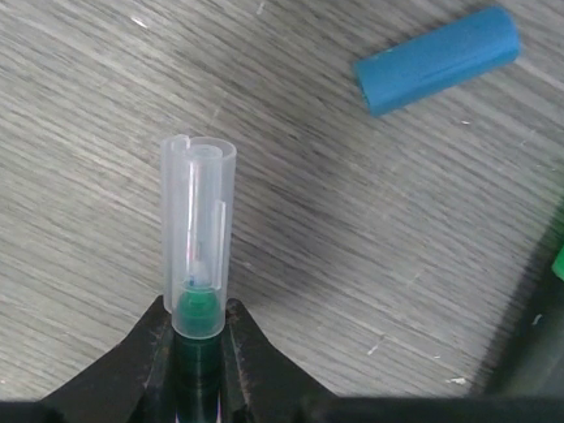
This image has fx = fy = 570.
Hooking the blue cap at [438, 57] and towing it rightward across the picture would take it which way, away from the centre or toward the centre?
away from the centre
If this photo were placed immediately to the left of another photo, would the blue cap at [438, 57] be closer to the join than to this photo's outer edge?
yes
